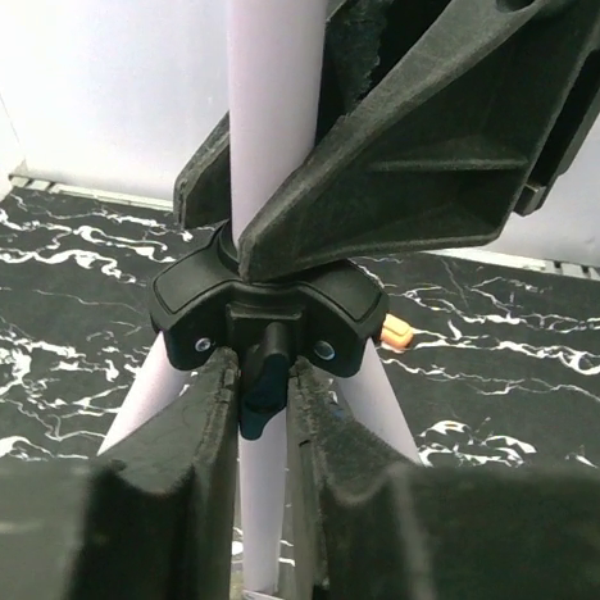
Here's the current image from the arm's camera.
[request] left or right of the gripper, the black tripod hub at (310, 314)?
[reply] Right
